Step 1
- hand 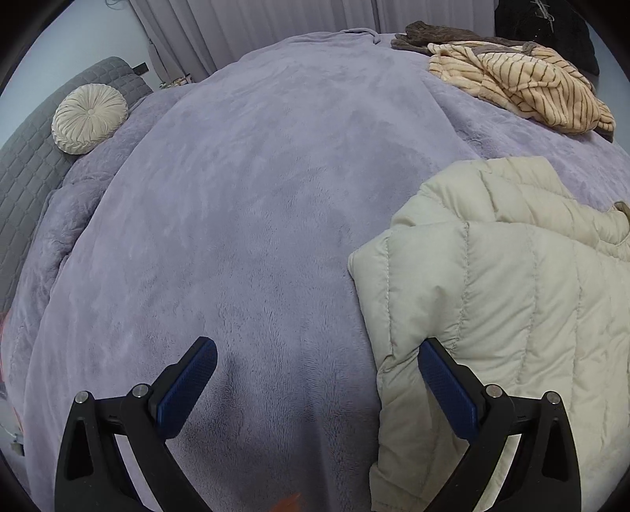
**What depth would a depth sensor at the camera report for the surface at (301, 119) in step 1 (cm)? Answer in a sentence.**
The surface at (301, 119) in step 1 is at a depth of 24.4 cm.

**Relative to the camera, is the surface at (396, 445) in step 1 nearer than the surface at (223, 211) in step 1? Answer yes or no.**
Yes.

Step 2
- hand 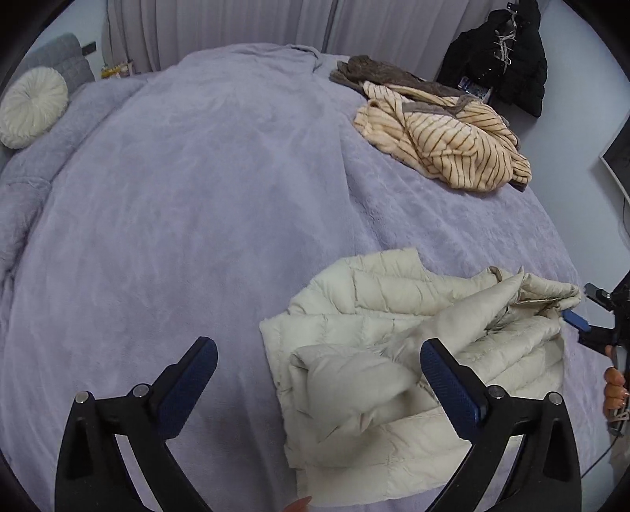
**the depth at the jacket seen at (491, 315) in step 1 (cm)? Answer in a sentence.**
Judging by eye, the jacket seen at (491, 315) in step 1 is 9.1 cm from the camera.

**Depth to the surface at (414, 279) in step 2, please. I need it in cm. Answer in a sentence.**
The surface at (414, 279) in step 2 has a depth from the camera of 27.1 cm.

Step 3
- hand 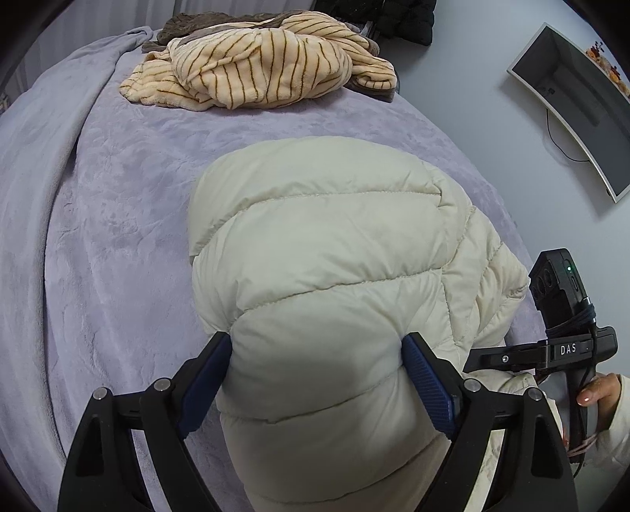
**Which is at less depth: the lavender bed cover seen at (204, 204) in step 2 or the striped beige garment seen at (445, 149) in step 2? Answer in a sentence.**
The nearer to the camera, of the lavender bed cover seen at (204, 204) in step 2 and the striped beige garment seen at (445, 149) in step 2, is the lavender bed cover.

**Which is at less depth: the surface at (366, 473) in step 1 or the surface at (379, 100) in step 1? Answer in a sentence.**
Looking at the surface at (366, 473) in step 1 and the surface at (379, 100) in step 1, what sits nearer the lens is the surface at (366, 473) in step 1.

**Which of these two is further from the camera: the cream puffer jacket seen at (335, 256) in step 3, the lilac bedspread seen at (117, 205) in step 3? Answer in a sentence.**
When the cream puffer jacket seen at (335, 256) in step 3 and the lilac bedspread seen at (117, 205) in step 3 are compared by camera distance, the farther is the lilac bedspread.

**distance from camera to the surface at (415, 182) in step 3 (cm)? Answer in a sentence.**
The camera is separated from the surface at (415, 182) in step 3 by 12.8 cm.

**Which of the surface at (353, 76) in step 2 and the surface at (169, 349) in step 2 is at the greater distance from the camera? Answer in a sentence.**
Checking the surface at (353, 76) in step 2 against the surface at (169, 349) in step 2, the farther from the camera turns out to be the surface at (353, 76) in step 2.

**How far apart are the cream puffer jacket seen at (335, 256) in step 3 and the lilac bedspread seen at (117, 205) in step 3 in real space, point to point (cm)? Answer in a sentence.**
The segment joining the cream puffer jacket seen at (335, 256) in step 3 and the lilac bedspread seen at (117, 205) in step 3 has a length of 21.7 cm.

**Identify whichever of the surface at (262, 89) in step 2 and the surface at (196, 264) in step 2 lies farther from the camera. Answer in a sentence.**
Looking at the surface at (262, 89) in step 2 and the surface at (196, 264) in step 2, the one further back is the surface at (262, 89) in step 2.

